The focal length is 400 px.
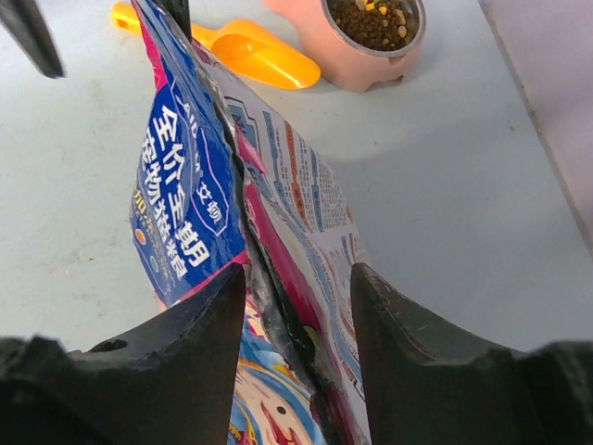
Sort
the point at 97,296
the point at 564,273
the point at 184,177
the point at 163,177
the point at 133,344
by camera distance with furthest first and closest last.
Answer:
the point at 564,273 > the point at 97,296 > the point at 163,177 > the point at 184,177 > the point at 133,344

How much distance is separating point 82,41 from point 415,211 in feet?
1.366

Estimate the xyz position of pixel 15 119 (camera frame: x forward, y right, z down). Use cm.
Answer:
(39.0, -27.7, -10.2)

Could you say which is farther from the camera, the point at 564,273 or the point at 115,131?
the point at 564,273

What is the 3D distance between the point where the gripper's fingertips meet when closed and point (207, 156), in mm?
56

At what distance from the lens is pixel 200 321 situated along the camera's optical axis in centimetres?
9.1

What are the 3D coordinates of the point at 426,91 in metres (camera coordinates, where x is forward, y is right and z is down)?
(0.521, 0.171, -0.172)

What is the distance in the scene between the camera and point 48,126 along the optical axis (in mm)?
396

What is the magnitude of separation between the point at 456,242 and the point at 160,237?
37.8 cm

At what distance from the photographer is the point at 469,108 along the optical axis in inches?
20.96

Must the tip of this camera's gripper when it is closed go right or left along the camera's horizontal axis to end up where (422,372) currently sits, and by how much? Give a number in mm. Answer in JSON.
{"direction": "right", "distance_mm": 20}

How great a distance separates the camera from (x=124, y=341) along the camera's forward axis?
3.10 inches

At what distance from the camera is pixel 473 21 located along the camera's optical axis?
0.572 m

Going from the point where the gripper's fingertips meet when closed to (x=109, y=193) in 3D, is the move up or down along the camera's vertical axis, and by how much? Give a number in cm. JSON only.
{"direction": "up", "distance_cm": 4.7}

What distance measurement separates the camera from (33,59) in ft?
0.388

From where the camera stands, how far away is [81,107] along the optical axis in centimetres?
40.8

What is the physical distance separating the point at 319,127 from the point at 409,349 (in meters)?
0.419

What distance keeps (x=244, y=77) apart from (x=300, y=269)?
1.251 feet

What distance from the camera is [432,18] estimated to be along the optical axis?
55.3 centimetres

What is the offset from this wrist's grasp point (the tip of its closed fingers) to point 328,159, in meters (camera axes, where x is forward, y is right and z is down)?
(0.314, 0.037, -0.090)

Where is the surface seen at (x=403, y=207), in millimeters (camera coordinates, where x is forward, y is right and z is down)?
(474, 127, -18)

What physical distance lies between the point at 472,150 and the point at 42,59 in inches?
19.87

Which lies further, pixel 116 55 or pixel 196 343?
pixel 116 55

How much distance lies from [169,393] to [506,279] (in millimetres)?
508

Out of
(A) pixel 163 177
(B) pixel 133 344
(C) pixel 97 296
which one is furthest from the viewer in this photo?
(C) pixel 97 296

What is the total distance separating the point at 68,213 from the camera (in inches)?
15.08

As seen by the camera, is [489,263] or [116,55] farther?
[489,263]
